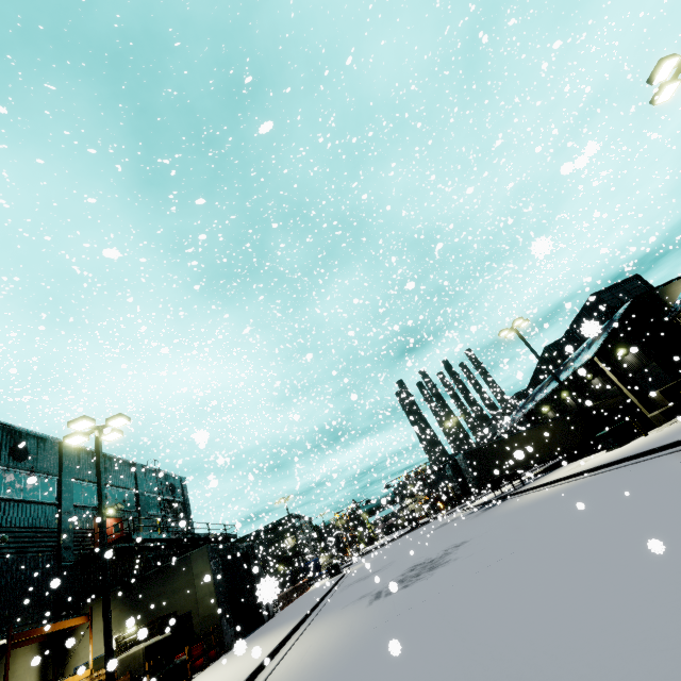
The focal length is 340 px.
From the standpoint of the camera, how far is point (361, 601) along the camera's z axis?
1373 centimetres

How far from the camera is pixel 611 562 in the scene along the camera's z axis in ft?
17.6

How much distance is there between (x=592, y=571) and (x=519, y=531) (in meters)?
7.23

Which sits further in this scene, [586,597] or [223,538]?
[223,538]

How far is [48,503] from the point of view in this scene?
20.2 metres

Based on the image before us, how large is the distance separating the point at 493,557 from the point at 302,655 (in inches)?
238

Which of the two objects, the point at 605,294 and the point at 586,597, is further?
the point at 605,294

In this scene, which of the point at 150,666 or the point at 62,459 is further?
the point at 62,459

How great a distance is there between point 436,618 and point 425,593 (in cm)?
314

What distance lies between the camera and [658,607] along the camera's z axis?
362 cm

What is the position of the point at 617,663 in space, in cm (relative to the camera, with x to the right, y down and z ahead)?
(252, 293, 309)

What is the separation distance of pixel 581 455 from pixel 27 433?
4423cm

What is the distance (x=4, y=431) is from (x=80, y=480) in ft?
19.7

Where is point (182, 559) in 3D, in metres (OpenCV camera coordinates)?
(-8.77, 12.14, 18.91)

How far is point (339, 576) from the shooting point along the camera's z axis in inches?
1259

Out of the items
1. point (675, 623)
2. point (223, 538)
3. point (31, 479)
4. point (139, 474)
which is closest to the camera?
point (675, 623)

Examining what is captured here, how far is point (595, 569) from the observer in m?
5.38

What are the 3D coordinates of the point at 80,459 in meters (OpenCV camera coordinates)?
(-18.40, 8.39, 24.08)

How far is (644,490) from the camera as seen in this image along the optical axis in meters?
8.75

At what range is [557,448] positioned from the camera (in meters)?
28.6

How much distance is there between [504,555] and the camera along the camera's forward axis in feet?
30.4

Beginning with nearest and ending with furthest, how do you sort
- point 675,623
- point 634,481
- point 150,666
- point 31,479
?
point 675,623 → point 31,479 → point 634,481 → point 150,666

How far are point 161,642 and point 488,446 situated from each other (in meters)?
25.5
